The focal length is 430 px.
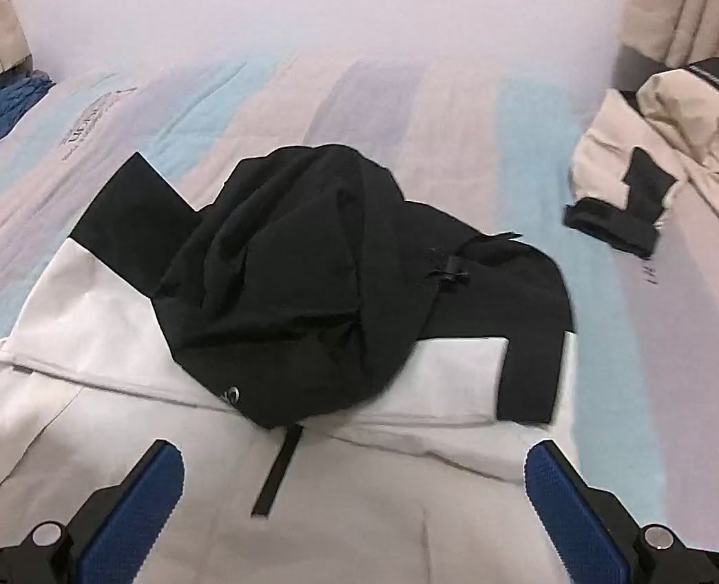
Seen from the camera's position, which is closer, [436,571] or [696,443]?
[436,571]

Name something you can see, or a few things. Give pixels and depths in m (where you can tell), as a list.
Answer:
- beige jacket [712,142]
- striped pastel bed cover [691,390]: 0.309 m

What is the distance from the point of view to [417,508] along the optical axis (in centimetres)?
23.6

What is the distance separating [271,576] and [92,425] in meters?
0.18

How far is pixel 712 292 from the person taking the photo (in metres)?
0.40

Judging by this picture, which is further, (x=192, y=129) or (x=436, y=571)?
(x=192, y=129)

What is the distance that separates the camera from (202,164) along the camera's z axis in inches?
22.63

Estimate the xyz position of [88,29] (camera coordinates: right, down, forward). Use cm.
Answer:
(-73.9, -74.8, 82.0)

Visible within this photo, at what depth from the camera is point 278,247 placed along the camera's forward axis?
13.38 inches

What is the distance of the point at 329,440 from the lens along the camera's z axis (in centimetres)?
27.3

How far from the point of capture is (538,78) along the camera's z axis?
74.8 cm

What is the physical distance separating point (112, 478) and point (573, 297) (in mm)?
446

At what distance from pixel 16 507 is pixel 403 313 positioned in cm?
34.3

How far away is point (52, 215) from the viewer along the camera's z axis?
51.5cm

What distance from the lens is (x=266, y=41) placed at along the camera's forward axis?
0.82 metres

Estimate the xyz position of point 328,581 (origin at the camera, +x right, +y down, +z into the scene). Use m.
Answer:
(-0.018, 0.167, 0.202)

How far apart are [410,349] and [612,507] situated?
231 mm

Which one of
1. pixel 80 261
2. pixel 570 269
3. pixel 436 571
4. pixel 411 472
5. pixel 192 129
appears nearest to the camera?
pixel 436 571
